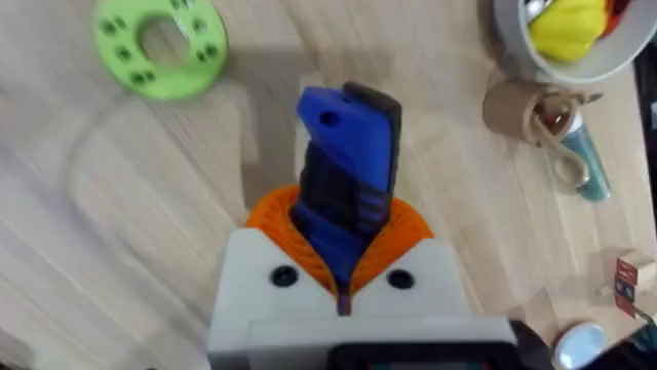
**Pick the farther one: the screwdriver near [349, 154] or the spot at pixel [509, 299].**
spot at pixel [509, 299]

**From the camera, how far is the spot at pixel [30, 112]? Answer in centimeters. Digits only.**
28.2

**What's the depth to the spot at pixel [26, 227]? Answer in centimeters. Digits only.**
30.6

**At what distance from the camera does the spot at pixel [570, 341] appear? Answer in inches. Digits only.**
21.7

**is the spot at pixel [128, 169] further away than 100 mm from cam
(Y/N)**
Y

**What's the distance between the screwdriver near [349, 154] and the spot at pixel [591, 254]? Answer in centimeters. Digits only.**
50.4

